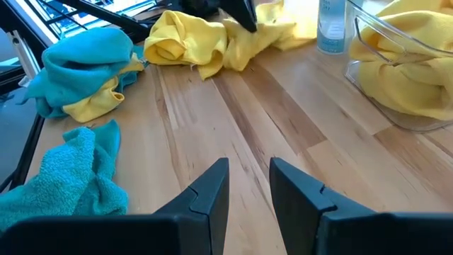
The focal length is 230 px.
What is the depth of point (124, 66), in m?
0.418
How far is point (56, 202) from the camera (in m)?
0.220
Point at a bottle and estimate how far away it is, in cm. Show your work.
Position in the image: (332, 27)
Edge pixels: (318, 26), (344, 27)
Size in the image = sqrt((344 - 318)**2 + (27 - 26)**2) = 26 px
Real size ~ 3.8 cm
Distance = focal length * real size / size in the image = 230 * 3.8 / 26 = 33.6 cm
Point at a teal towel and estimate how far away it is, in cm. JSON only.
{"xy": [88, 58], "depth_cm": 35.6}
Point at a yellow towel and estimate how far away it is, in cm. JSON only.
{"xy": [213, 41], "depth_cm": 44.6}
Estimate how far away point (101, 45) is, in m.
0.371
